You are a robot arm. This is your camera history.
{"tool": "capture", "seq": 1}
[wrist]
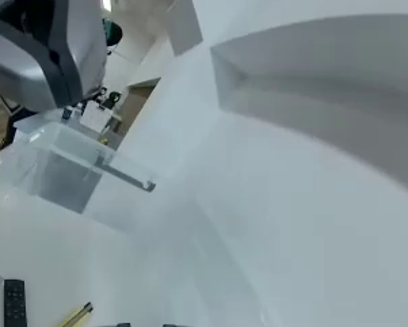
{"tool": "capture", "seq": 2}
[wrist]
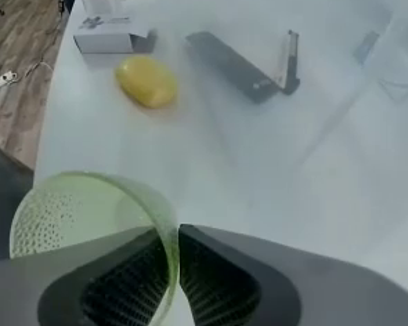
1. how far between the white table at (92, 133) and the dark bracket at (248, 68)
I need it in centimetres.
22.3
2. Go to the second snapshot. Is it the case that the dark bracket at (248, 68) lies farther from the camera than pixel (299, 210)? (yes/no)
yes
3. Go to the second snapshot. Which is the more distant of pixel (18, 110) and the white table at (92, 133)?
pixel (18, 110)
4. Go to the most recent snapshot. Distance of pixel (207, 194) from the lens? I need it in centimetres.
20.0
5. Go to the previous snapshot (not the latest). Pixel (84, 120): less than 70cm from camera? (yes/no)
no
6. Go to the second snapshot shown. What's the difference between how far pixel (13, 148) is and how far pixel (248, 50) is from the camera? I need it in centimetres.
68.4
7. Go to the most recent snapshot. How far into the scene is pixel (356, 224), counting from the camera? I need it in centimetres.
20.1
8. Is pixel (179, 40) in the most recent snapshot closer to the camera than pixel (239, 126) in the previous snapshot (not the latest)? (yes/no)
yes
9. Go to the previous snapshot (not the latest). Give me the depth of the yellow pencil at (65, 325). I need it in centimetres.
24.1
